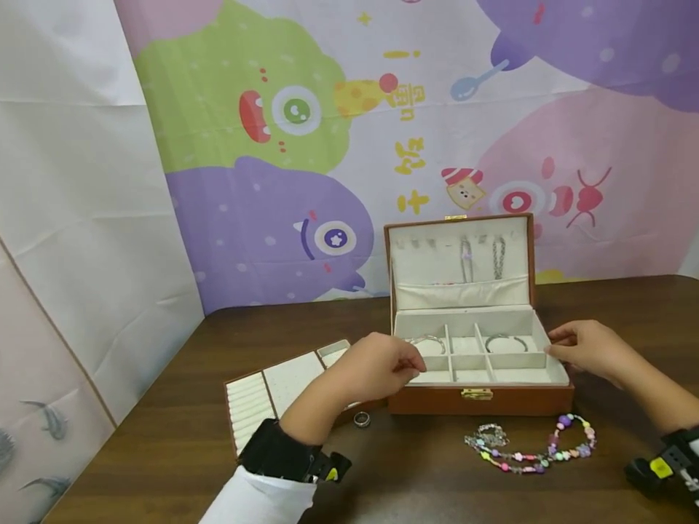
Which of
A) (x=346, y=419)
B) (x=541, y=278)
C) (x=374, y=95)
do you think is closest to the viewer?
(x=346, y=419)

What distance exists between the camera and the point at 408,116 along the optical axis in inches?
23.49

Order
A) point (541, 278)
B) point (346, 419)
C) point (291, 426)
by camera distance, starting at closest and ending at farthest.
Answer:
point (291, 426) → point (346, 419) → point (541, 278)

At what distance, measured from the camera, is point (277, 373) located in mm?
581

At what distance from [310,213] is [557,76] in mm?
463

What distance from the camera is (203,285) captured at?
78.8 centimetres

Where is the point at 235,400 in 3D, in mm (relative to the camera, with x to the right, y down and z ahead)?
(-167, 226, 547)

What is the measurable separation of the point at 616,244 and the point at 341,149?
21.66 inches

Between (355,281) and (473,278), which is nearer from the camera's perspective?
(473,278)

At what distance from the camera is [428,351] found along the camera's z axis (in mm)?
600

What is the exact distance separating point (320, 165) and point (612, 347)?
1.699 feet

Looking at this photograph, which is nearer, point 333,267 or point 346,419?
point 346,419

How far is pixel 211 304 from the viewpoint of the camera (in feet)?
2.650

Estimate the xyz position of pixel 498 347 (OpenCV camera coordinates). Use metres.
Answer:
(0.239, 0.151, 0.574)

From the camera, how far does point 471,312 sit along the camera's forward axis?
0.590 metres

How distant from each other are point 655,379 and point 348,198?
51.8cm

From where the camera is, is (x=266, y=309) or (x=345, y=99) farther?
(x=266, y=309)

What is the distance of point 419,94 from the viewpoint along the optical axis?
0.578 metres

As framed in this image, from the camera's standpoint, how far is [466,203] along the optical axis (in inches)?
25.65

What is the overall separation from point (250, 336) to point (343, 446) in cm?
34.8

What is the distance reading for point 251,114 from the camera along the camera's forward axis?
61.0cm

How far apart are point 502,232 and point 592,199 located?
186mm

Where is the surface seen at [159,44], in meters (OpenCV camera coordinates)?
(-0.286, -0.364, 0.569)
